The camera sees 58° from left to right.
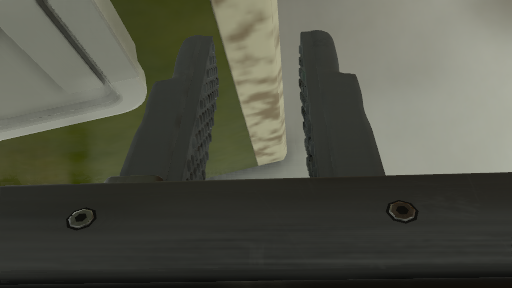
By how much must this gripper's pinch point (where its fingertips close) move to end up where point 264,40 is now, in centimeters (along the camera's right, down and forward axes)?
(0.7, -6.0, 24.1)

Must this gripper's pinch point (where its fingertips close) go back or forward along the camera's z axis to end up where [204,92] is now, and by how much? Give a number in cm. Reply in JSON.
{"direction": "back", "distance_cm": 2.8}

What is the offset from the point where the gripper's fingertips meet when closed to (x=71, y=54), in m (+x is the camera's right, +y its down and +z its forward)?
(-0.073, -0.006, 0.021)

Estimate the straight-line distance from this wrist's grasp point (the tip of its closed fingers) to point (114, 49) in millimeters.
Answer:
60

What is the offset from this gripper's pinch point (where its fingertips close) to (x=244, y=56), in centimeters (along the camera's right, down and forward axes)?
(-1.1, -5.0, 25.9)

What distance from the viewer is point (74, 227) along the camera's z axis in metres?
0.073

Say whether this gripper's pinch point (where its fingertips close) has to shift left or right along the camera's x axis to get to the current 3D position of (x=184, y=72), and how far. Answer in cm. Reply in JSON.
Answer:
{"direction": "left", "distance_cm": 2.2}

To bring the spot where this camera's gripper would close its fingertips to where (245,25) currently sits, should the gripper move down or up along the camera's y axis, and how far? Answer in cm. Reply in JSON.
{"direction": "up", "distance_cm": 6.6}

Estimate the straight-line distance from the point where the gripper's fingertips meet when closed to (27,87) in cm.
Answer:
11.0

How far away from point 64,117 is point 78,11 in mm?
86

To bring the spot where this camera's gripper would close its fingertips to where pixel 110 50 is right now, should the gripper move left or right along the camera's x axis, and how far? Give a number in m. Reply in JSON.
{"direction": "left", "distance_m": 0.057}

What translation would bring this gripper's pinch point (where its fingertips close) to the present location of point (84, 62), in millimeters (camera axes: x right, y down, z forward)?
(-70, -4, 28)

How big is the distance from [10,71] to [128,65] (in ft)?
0.155

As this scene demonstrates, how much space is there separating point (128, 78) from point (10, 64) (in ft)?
0.151

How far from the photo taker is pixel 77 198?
0.078 metres

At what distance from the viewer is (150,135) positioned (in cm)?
11.2

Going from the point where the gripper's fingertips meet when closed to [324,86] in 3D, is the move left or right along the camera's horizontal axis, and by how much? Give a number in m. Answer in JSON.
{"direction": "right", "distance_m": 0.018}

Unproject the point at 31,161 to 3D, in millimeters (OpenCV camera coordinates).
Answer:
(-259, 20, 536)

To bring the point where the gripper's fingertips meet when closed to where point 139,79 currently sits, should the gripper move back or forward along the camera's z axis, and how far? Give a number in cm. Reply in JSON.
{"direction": "forward", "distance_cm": 5.3}

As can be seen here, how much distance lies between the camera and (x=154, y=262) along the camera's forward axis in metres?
0.067
